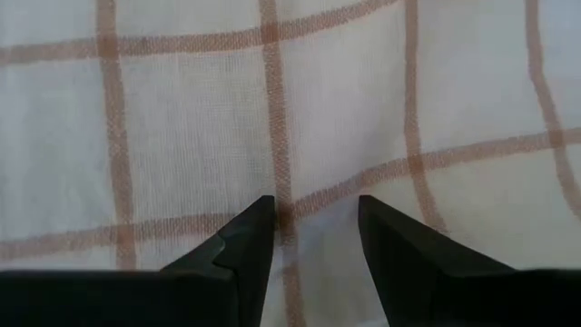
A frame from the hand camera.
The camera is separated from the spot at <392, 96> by 11.2 centimetres.
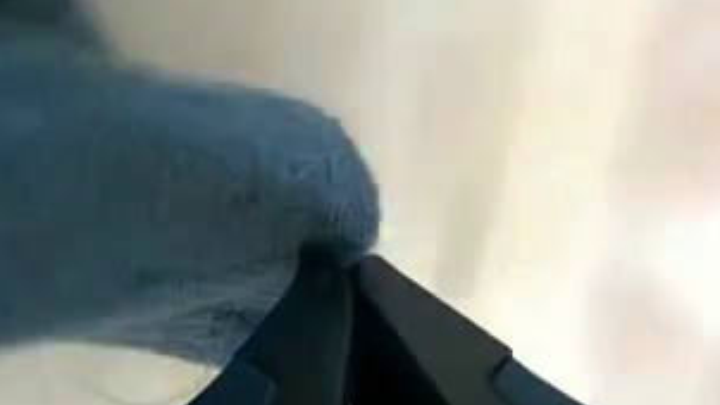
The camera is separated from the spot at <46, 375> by 12.5 centimetres.
